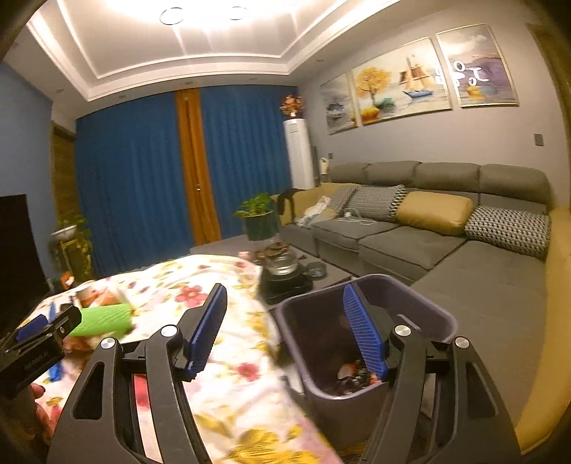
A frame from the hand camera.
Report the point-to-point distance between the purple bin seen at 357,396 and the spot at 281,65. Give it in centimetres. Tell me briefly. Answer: roughly 362 centimetres
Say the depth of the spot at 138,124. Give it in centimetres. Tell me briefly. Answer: Estimated at 228 centimetres.
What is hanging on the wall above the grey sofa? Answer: Framed pictures
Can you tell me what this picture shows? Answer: A living room seen from a gripper's camera, with a long sofa, a table with a floral cloth, a large dark bin and tall blue curtains.
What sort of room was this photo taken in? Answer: It was taken in a living room with a high ceiling.
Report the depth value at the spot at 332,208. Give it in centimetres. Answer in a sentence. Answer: It's 232 centimetres away.
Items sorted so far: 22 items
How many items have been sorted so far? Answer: 22 items
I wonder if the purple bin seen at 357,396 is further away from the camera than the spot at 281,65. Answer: no
